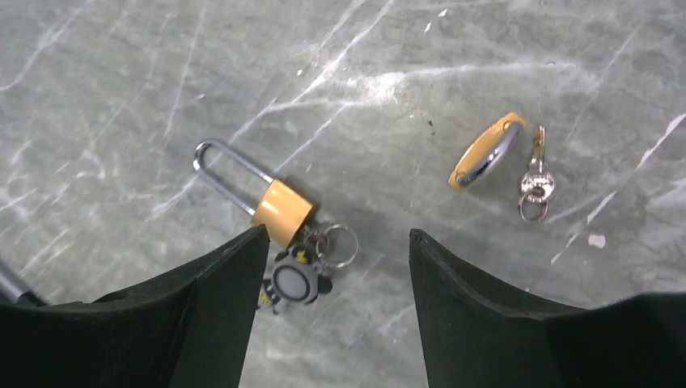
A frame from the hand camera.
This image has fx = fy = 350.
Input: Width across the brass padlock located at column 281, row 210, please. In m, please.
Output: About 0.027 meters.
